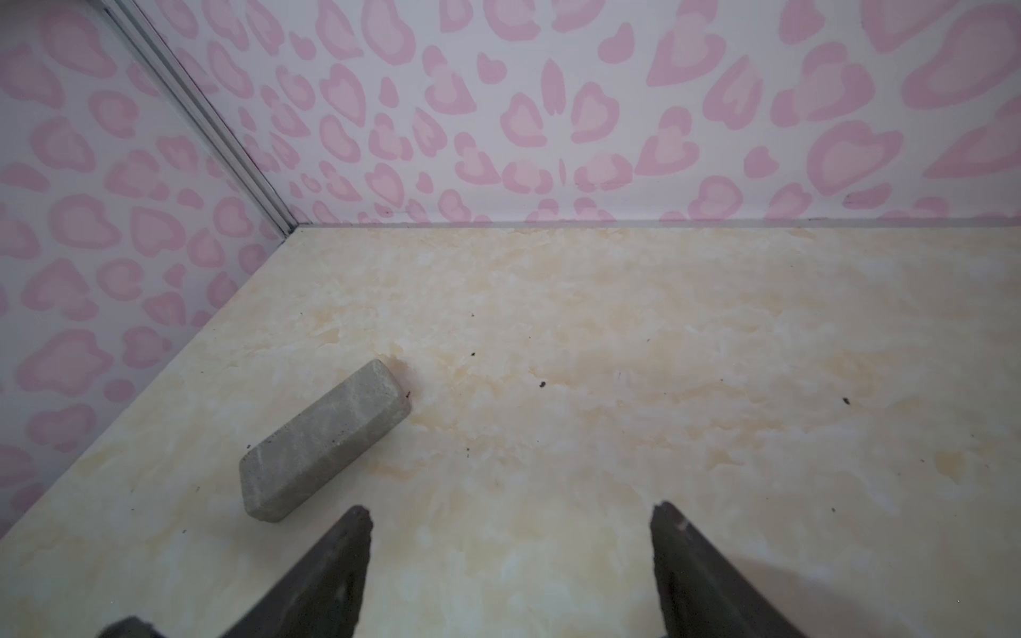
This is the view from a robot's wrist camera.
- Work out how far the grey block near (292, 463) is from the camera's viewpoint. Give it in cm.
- approx. 33.2cm
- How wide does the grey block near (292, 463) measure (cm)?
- approx. 7.1cm
